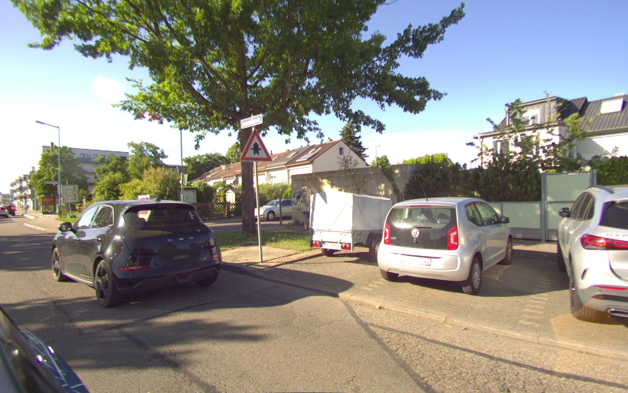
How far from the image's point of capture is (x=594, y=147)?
75.3 feet

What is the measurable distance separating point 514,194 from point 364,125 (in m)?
4.98

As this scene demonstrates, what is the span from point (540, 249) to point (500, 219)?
2.34 meters

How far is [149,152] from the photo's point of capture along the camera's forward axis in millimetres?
67914

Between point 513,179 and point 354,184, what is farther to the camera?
point 354,184

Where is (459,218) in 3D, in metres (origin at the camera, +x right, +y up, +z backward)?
(2.32, -0.35, -5.05)

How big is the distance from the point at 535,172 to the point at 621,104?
22400 mm

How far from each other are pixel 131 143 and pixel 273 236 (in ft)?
219

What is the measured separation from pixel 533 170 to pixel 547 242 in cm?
194

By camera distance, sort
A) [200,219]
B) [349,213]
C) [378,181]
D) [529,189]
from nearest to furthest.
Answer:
[200,219] → [349,213] → [529,189] → [378,181]

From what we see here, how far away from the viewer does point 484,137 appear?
25760 mm

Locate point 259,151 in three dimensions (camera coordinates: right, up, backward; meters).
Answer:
(-1.14, 1.00, -7.56)

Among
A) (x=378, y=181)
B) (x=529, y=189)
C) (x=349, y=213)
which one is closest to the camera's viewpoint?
(x=349, y=213)

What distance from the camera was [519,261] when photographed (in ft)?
23.6

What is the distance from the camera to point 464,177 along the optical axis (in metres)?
10.4

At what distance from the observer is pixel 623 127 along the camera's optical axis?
69.9 ft

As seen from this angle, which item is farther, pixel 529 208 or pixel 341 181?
pixel 341 181

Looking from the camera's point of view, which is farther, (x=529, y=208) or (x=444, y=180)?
(x=444, y=180)

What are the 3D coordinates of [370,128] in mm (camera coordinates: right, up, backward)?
(2202, 2345, -11736)

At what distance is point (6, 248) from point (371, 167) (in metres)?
13.2

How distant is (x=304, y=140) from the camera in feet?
39.9

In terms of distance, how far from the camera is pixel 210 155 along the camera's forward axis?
76111 mm

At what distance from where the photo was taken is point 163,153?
223 ft
